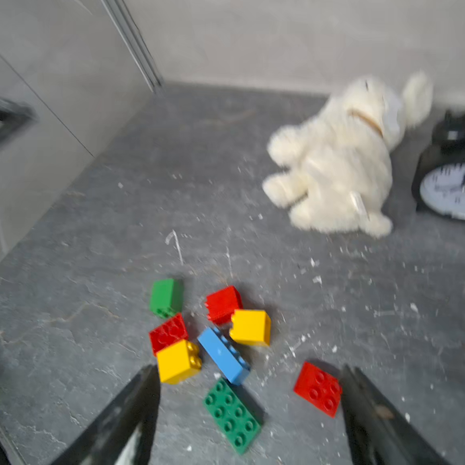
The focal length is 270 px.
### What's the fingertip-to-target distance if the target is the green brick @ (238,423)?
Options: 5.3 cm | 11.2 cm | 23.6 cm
23.6 cm

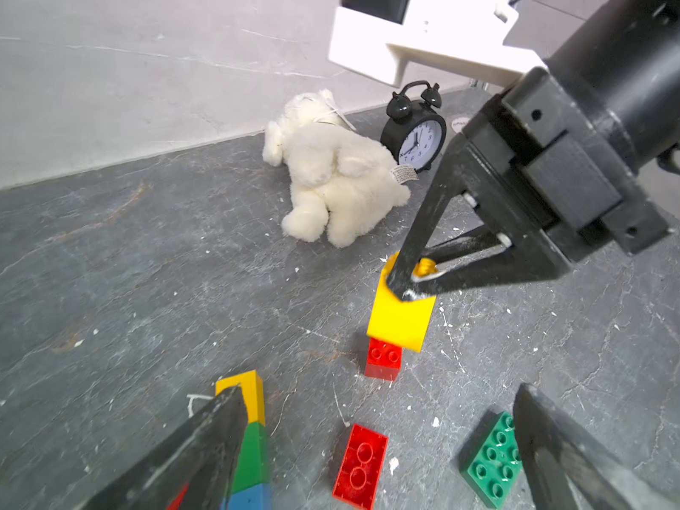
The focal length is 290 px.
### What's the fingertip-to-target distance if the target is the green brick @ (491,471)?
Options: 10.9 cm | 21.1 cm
21.1 cm

